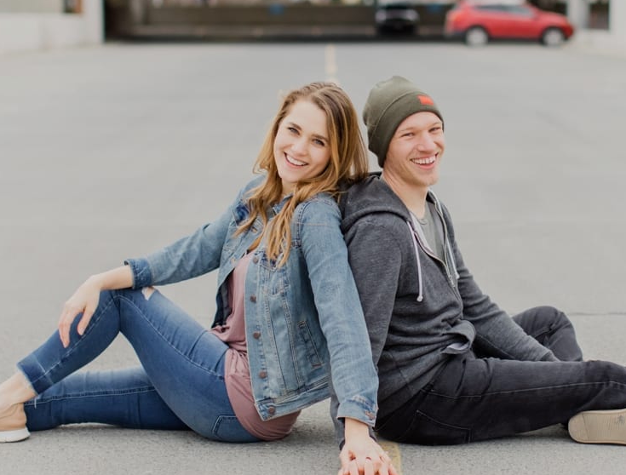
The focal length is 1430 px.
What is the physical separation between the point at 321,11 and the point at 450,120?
54.9 metres

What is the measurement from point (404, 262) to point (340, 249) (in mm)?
233

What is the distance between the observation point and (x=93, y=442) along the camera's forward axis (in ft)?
16.4

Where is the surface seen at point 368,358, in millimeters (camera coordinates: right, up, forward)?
(169, -369, 4365)

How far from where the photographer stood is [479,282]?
7931mm

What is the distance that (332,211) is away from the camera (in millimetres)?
4499

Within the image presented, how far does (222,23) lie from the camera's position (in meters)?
73.9

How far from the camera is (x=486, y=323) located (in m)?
4.90

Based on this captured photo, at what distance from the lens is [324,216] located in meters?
4.49

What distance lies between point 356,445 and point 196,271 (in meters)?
0.87

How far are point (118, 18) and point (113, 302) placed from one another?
61.6m

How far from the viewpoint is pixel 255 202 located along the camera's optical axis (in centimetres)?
466

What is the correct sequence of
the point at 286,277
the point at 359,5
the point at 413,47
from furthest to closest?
the point at 359,5, the point at 413,47, the point at 286,277

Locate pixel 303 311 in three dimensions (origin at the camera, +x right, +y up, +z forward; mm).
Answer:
(-29, -236, 4562)

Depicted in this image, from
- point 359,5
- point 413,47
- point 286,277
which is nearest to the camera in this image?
point 286,277

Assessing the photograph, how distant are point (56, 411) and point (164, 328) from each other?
602 millimetres

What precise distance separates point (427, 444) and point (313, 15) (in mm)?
69177

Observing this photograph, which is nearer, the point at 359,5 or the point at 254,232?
the point at 254,232

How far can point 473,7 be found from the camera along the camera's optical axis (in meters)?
52.4

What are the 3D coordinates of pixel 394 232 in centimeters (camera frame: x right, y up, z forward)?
(26, 1, 449)

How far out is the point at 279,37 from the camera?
6460 centimetres
